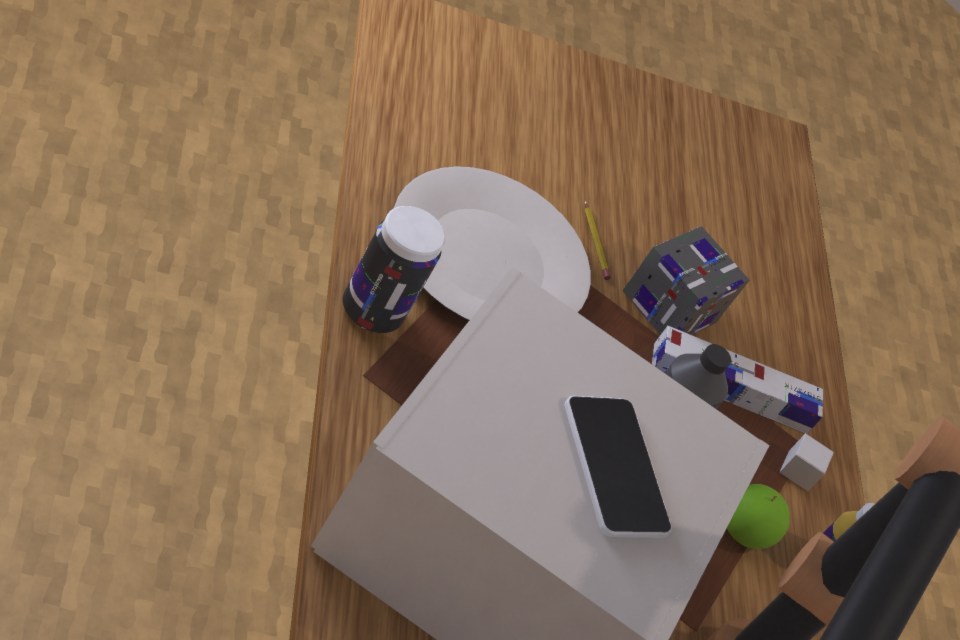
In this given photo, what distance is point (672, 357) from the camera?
6.247ft

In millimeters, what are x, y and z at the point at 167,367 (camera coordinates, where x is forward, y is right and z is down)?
(2859, -526, 80)

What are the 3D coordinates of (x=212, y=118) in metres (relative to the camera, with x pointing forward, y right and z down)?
(3.266, -0.514, -0.387)

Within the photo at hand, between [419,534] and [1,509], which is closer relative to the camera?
[419,534]

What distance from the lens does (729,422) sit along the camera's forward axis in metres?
1.665

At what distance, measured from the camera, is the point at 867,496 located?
3.316 meters

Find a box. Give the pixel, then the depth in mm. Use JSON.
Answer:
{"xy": [685, 283], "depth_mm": 1914}

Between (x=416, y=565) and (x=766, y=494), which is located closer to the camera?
(x=416, y=565)

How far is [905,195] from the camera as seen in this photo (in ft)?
13.097

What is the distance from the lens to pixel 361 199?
6.298ft

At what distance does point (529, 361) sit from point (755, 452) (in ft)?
0.793

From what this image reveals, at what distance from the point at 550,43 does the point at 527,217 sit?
34.7 cm

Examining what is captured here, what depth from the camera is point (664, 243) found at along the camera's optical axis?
76.44 inches

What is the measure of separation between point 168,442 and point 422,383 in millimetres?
1313

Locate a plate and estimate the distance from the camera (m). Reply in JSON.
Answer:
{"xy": [496, 238], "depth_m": 1.957}

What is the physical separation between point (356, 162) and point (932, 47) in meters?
2.879

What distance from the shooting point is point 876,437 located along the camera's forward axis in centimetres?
343.2

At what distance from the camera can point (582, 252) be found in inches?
77.80

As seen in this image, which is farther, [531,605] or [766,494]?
[766,494]
